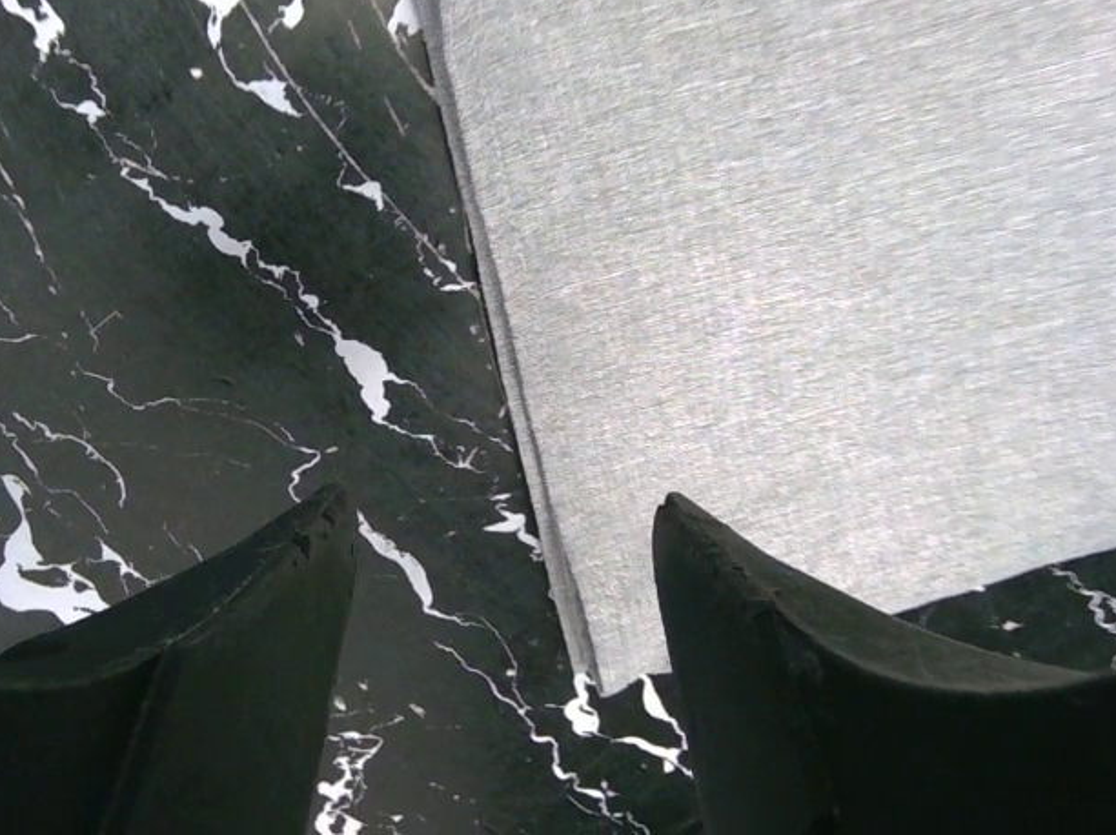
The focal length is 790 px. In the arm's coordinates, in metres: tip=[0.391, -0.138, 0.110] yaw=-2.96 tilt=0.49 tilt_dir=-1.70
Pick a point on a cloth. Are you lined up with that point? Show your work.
Cloth: at (872, 197)
Going straight down, the gripper lands at: (454, 342)
Gap right in the image ~ 0.124 m
Gap up in the image ~ 0.041 m
Image right, in the arm's axes = (cos(yaw), sin(yaw)) = (cos(-2.96), sin(-2.96)) = (-0.984, -0.181)
Image up, in the arm's axes = (-sin(yaw), cos(yaw)) = (0.181, -0.984)
Move = gap right * image right + gap up * image up = 0.124 * (-0.984, -0.181) + 0.041 * (0.181, -0.984) = (-0.115, -0.063) m
Goal = tip + move = (0.391, -0.138) + (-0.115, -0.063) = (0.276, -0.201) m
Distance to move = sqrt((-0.115)**2 + (-0.063)**2) = 0.131 m
Lined up (within 0.02 m)? 0.131 >= 0.02, so no
